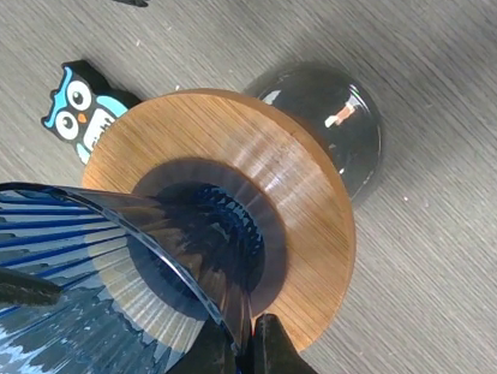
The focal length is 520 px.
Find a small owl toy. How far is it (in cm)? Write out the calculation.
Position in the image: (90, 104)
Endpoints: (57, 135), (104, 79)
Size in the image = sqrt((104 - 57)^2 + (135 - 79)^2) = 73 px
Actual size: about 4.8 cm
Distance = focal length * actual size / size in the image = 520 * 4.8 / 73 = 34.2 cm
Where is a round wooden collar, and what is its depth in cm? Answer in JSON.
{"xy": [214, 125], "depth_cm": 15.7}
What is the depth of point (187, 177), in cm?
16.6
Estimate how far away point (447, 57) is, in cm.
25.3
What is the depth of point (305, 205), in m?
0.16
